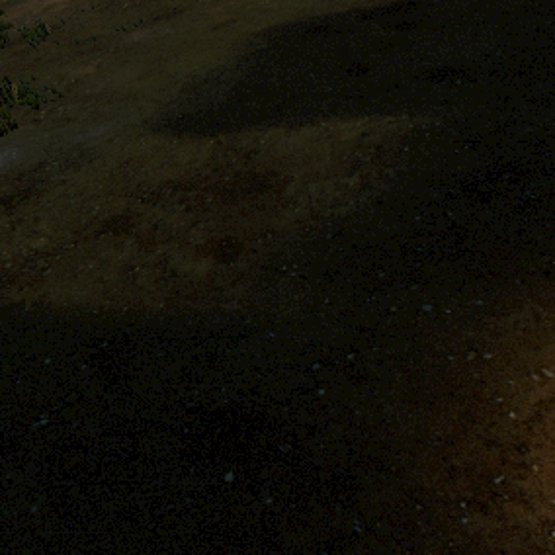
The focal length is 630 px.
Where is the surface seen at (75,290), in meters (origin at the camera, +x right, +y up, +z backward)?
(-2.36, -0.14, -6.98)

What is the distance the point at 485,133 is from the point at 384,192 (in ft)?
5.28

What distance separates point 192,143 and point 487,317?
18.7 feet

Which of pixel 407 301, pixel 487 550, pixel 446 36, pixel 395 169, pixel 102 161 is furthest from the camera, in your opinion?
pixel 446 36

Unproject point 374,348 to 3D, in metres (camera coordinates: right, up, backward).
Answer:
(0.76, -0.59, -5.34)

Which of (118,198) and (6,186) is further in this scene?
(6,186)

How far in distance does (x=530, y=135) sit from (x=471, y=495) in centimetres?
500

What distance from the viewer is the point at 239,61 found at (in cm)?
1248

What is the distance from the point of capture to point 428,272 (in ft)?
20.0

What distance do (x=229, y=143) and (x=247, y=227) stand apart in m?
2.39

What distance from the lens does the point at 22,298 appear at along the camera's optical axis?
23.0ft

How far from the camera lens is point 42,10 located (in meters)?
22.3

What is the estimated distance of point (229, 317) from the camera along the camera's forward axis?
6.05m

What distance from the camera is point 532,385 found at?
471 cm

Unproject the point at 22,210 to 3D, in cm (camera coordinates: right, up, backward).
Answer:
(-389, 103, -903)

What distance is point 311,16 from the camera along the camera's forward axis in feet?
45.7

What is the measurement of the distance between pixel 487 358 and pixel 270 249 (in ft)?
8.86

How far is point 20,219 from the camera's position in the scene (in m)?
8.77

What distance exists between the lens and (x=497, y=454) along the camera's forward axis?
4.33 m

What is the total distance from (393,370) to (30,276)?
4.65 metres

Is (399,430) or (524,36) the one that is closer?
(399,430)

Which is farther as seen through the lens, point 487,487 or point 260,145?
point 260,145

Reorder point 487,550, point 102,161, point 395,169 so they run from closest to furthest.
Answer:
1. point 487,550
2. point 395,169
3. point 102,161
